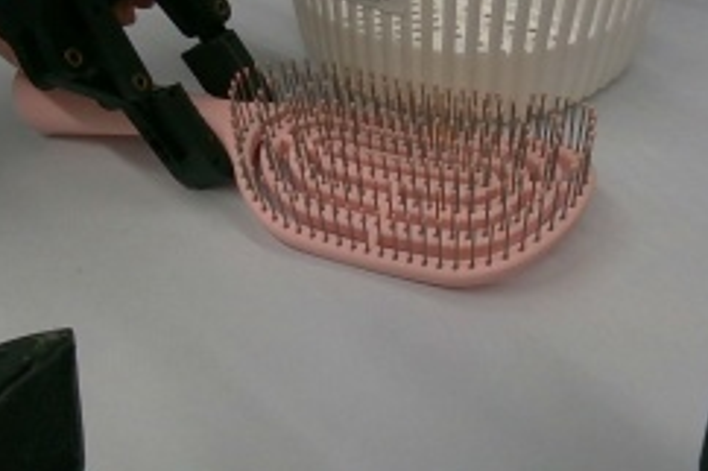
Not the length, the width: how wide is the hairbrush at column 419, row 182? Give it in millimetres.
115 millimetres
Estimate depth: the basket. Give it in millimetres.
210 millimetres
